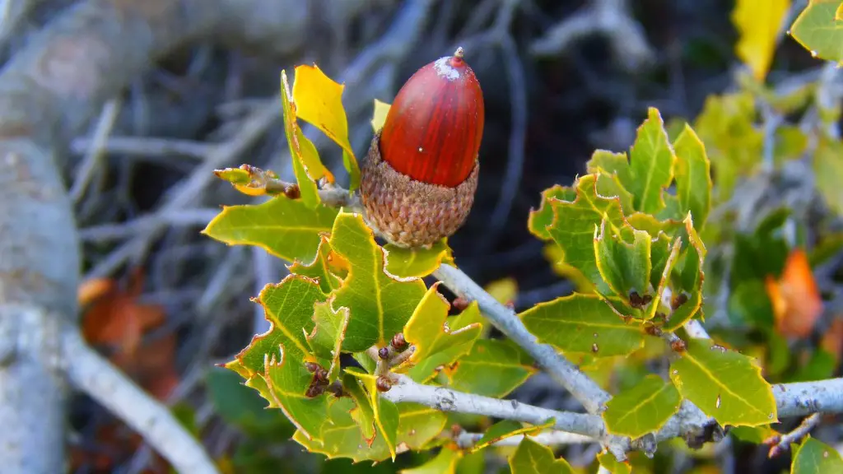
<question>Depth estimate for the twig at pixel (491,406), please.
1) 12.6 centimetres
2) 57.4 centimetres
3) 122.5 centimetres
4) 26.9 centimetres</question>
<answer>1)</answer>
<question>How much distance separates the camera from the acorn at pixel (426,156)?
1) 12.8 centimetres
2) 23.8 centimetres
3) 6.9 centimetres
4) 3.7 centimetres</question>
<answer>1)</answer>
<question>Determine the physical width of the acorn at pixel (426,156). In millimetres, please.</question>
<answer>16 millimetres</answer>
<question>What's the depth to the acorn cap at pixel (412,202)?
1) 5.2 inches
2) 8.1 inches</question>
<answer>1)</answer>
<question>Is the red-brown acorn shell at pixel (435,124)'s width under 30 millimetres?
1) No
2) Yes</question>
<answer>2)</answer>
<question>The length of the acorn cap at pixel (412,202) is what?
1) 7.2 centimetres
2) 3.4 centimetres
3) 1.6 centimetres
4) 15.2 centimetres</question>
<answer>3)</answer>
